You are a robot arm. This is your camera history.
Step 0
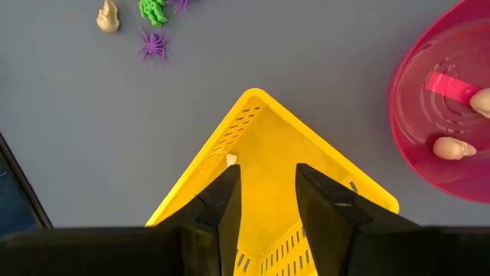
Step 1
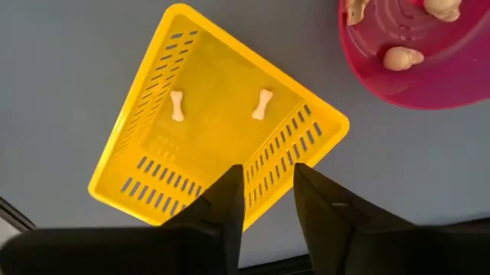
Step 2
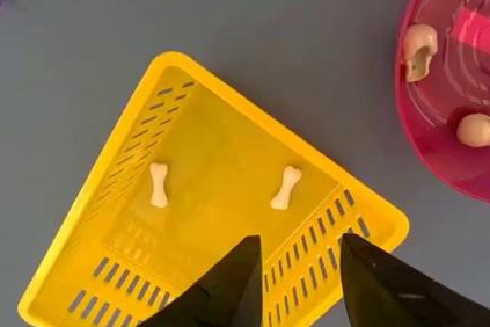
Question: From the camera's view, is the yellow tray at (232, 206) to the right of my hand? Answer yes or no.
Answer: No.

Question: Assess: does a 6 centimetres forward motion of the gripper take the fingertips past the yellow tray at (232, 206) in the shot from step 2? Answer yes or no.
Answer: No.

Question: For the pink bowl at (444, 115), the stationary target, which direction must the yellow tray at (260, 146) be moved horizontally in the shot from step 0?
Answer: Right.

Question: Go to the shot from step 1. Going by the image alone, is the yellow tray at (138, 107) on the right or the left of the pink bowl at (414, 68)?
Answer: Left.

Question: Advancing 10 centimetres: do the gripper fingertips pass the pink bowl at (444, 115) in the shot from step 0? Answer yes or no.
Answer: Yes.

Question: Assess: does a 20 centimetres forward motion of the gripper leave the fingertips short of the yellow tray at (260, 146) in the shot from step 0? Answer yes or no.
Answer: No.

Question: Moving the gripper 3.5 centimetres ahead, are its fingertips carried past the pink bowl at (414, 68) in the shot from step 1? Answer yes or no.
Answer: No.

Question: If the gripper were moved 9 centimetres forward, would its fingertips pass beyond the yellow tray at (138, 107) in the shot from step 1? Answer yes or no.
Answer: Yes.

